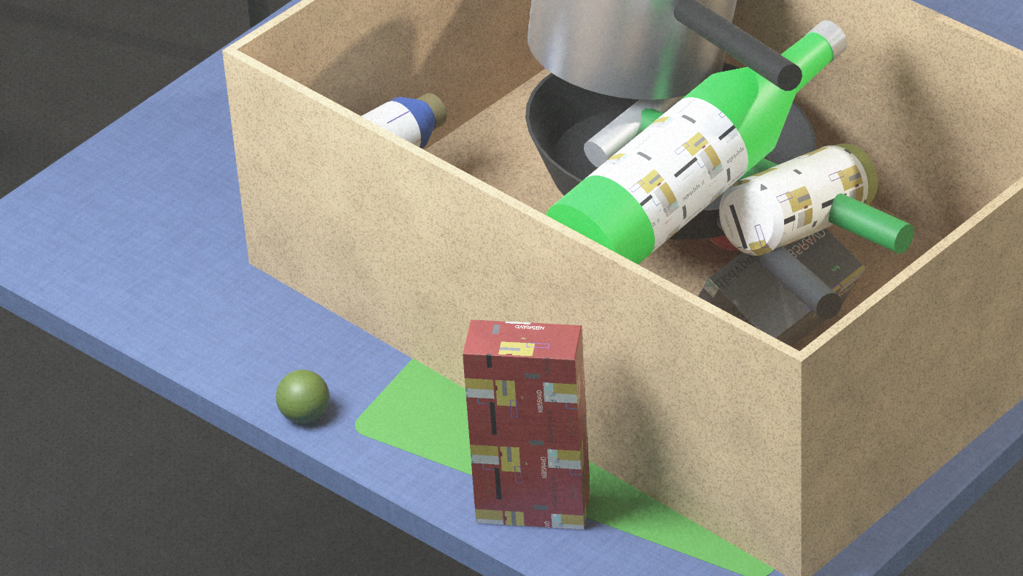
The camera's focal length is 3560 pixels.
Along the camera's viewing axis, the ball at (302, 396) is 2.81 metres out.
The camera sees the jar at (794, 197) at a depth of 2.76 metres.
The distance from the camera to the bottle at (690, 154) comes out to 2.71 metres.
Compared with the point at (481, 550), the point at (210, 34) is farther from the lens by 2.03 metres.
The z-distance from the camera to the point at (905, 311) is 2.61 metres.
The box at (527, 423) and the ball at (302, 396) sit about 0.23 metres from each other.
